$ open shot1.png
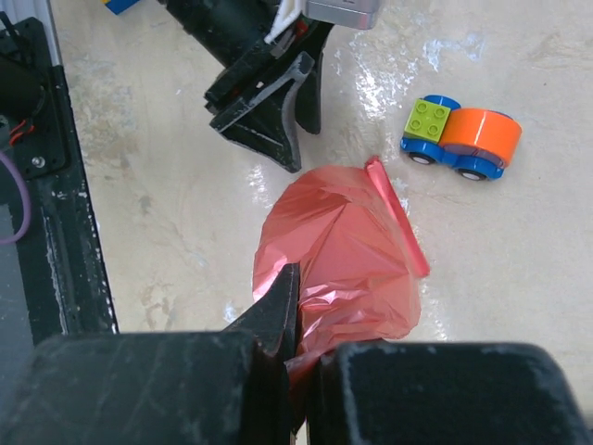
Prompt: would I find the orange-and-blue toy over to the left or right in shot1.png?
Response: right

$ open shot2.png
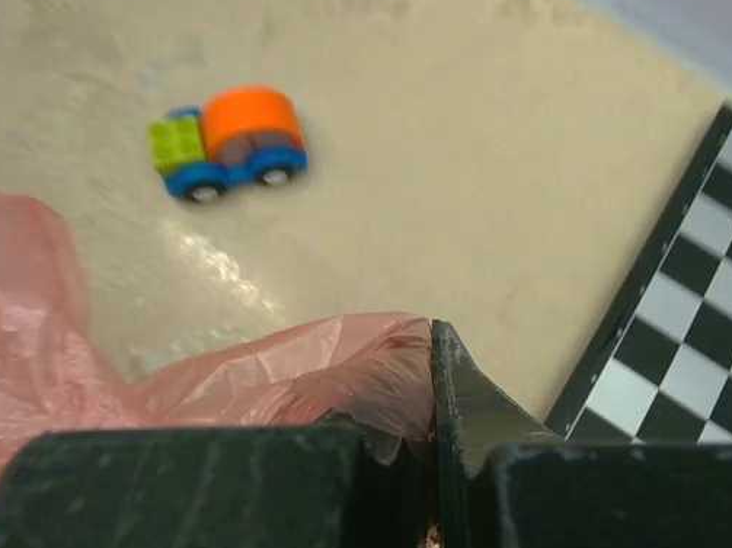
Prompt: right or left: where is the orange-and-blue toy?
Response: left

